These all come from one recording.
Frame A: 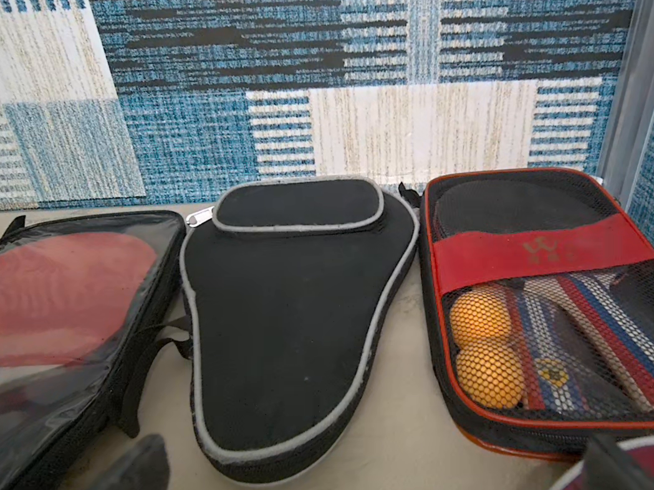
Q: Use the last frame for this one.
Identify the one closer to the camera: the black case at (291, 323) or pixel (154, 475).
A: Pixel (154, 475) is the nearer one.
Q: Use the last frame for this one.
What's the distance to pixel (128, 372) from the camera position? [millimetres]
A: The camera is 286 millimeters from pixel (128, 372).
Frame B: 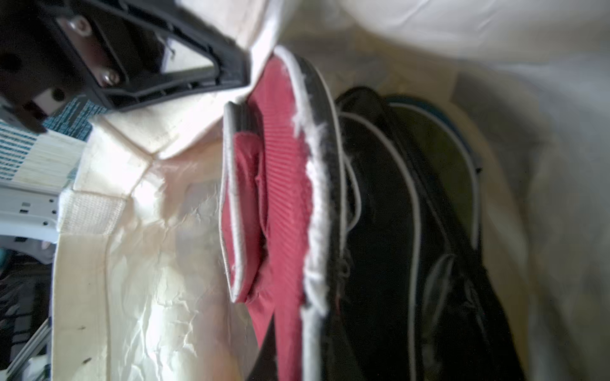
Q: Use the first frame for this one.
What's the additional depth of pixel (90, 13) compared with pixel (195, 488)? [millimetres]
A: 221 millimeters behind.
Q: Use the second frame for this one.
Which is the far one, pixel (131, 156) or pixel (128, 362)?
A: Pixel (128, 362) is farther.
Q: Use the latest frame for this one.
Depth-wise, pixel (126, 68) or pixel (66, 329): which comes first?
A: That's pixel (126, 68).
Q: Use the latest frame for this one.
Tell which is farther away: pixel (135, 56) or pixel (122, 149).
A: Farther: pixel (122, 149)
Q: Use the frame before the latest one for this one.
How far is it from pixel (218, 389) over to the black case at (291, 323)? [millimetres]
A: Best guess: 57 millimeters.
